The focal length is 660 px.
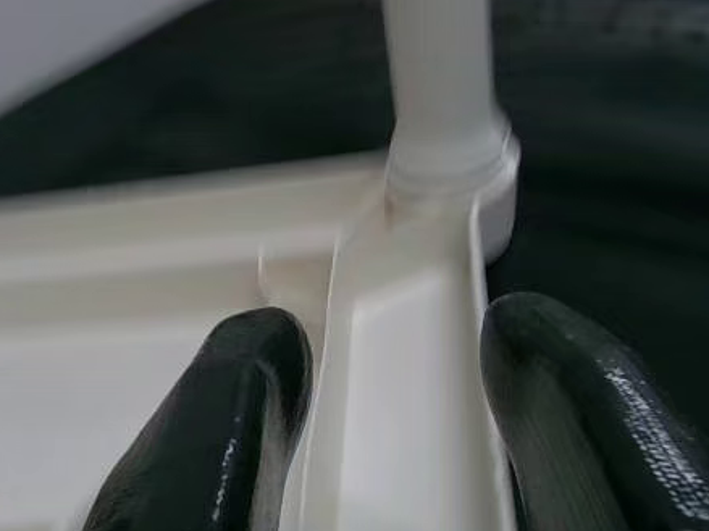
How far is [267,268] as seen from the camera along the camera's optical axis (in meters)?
0.27

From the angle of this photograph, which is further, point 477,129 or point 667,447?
point 477,129

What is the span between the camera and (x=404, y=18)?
9.20 inches

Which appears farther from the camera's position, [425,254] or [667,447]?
[425,254]

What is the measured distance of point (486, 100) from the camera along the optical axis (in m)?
0.26

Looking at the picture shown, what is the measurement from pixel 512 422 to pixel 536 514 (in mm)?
12

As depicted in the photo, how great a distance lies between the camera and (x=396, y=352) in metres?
0.23

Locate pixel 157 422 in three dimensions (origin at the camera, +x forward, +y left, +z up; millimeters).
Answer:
(70, 21, -17)

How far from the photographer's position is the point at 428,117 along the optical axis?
25.2cm

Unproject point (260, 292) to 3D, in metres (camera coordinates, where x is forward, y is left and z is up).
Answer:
(0.268, 0.038, -0.011)

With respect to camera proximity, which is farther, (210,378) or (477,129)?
(477,129)

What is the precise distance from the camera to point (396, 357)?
0.23 meters

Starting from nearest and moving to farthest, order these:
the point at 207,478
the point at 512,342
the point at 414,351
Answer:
1. the point at 207,478
2. the point at 512,342
3. the point at 414,351

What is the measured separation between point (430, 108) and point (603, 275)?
0.305 feet

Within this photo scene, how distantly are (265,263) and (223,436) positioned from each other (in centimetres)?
20.7

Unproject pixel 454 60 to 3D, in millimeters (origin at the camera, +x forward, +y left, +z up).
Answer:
(239, -36, 74)

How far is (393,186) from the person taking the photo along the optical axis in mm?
270

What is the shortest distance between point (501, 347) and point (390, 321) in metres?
0.15

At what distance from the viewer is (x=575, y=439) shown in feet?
0.22

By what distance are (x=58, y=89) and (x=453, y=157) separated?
1.171ft

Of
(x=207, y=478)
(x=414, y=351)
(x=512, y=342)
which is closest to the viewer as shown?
(x=207, y=478)

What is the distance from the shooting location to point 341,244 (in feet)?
0.88
